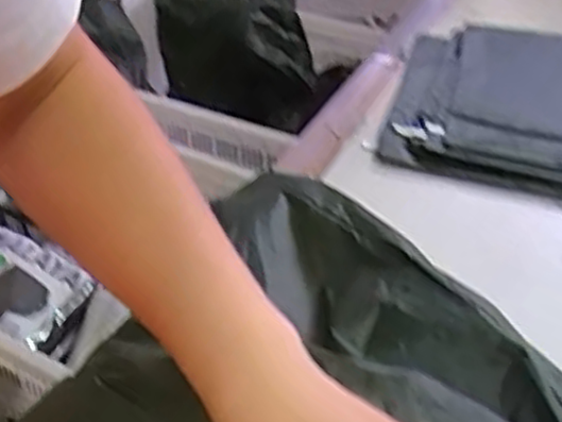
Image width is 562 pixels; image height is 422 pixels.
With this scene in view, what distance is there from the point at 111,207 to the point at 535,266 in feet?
1.449

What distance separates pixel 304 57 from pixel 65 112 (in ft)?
5.196

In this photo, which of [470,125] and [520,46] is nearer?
[470,125]

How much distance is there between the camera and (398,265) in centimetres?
58.5

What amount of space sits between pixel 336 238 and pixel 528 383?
7.58 inches

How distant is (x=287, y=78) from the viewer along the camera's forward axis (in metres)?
1.729

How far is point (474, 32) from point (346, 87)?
0.570 feet

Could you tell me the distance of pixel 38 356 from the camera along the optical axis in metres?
1.053

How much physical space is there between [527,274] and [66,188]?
17.60 inches

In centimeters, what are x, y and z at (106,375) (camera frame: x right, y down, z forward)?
(-11.5, 10.9, 48.3)

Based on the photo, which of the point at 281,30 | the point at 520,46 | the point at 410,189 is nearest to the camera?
the point at 410,189

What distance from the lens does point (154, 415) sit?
447mm

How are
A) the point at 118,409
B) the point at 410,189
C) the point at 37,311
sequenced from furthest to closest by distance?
the point at 37,311, the point at 410,189, the point at 118,409

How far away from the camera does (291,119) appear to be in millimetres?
1729

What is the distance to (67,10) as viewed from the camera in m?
0.318

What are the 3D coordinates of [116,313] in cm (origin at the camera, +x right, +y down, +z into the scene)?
(-28.5, 17.6, 126.7)

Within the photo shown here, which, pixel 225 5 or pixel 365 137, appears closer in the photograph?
pixel 365 137

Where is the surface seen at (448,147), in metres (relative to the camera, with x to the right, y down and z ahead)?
(0.167, -0.063, 0.769)

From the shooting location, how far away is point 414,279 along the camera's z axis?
0.572 meters

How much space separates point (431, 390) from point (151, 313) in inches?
8.25

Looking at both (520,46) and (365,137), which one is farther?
(520,46)

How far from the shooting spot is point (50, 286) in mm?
1280

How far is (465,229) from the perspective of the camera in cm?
68.9
